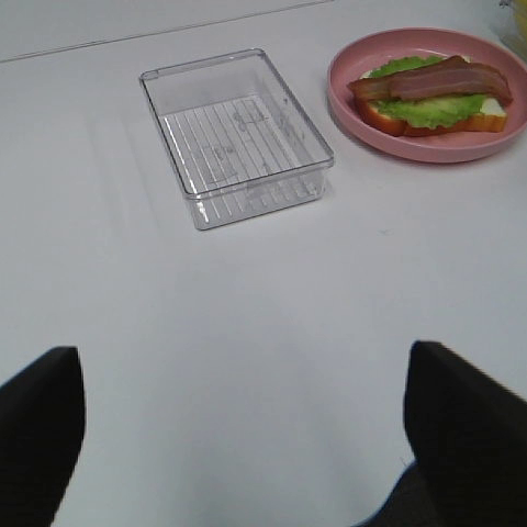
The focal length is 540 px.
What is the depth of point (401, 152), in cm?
51.2
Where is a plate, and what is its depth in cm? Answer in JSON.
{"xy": [378, 48], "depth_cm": 62.2}
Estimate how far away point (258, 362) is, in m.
0.389
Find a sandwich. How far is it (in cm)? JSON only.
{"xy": [414, 96], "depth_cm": 53.5}
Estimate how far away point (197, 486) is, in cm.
33.5
